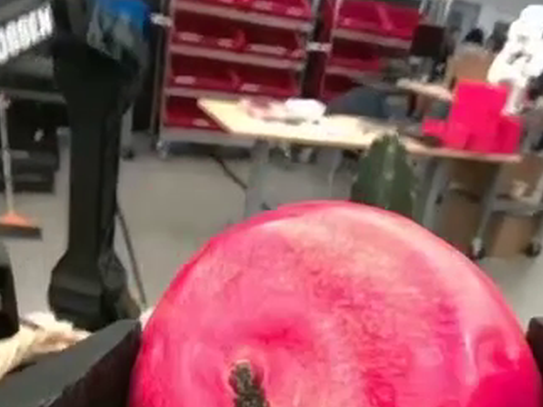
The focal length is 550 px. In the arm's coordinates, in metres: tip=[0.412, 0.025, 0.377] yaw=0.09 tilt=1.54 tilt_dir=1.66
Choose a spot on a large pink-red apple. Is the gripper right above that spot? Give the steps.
Large pink-red apple: pixel (338, 382)
Where the gripper would land: (332, 338)
Offset right in the picture ≈ -0.003 m
Offset up in the picture ≈ -0.026 m
Picture right, in the arm's axes = (cos(yaw), sin(yaw)) = (cos(0.09), sin(0.09)) = (0.996, 0.090)
Picture up, in the arm's axes = (-sin(yaw), cos(yaw)) = (-0.090, 0.996)
Move = offset right × picture right + offset up × picture up = -0.003 × (0.996, 0.090) + (-0.026) × (-0.090, 0.996) = (-0.001, -0.026) m
New position = tip + move = (0.412, 0.025) + (-0.001, -0.026) = (0.411, -0.001) m
Distance to move = √((-0.001)² + (-0.026)²) = 0.026 m
Lined up (within 0.02 m)? 0.026 ≥ 0.02, so no
